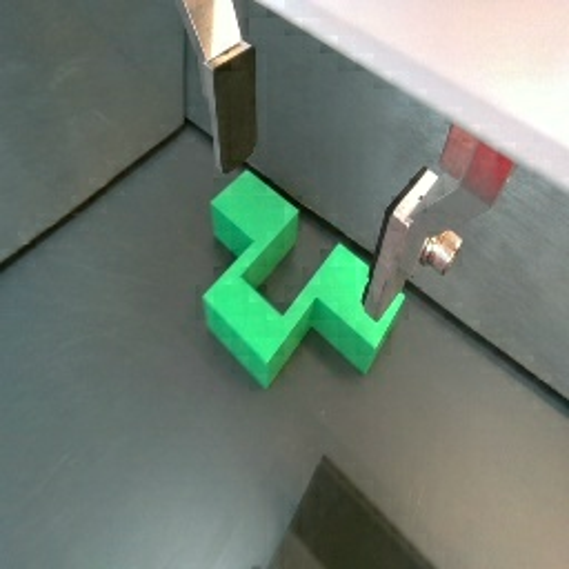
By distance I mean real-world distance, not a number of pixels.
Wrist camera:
How far from point 32,538 is point 198,241?

194 mm

Which lies at a shorter distance from the camera: point 32,538 or point 461,325?

point 32,538

For the log: distance between point 163,238 and point 350,474?

212 mm

Quick check: how far is point 201,98 from point 461,325?

308 mm

Given 320 mm, is point 350,474 nearer the camera than that? Answer yes or no.

yes

Which sits in front relative to the camera, point 198,241 or point 201,98?

point 198,241

